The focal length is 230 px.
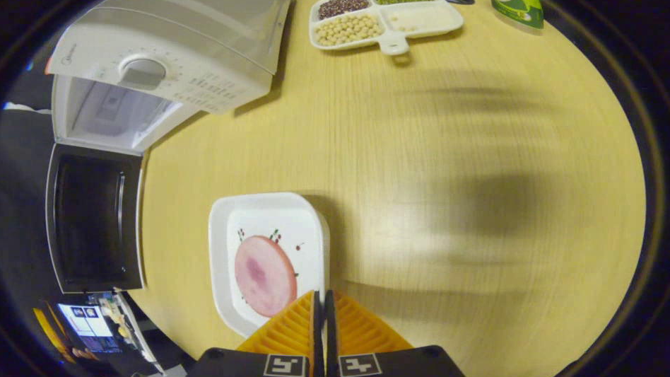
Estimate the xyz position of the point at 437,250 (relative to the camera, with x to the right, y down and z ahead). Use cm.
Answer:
(7.3, 4.7, 14.2)

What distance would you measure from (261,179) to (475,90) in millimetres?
220

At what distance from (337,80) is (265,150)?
0.354 ft

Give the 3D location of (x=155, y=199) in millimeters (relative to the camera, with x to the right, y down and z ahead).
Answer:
(-360, 18, 354)

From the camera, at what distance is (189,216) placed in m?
0.280

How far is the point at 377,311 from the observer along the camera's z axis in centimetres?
15.1

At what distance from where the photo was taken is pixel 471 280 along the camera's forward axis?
126mm

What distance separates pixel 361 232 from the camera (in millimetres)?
168

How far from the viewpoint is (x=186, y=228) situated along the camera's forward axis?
0.282m

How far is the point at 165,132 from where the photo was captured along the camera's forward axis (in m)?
0.318

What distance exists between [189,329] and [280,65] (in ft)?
1.663

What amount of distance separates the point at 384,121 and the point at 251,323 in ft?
0.830

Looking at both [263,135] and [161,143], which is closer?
[263,135]

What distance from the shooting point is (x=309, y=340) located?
81 mm

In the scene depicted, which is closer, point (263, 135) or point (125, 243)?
point (263, 135)

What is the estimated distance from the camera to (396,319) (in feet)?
0.470

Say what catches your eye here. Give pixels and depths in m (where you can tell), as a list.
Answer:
- microwave [172, 37]
- white square plate [268, 228]: 0.189 m
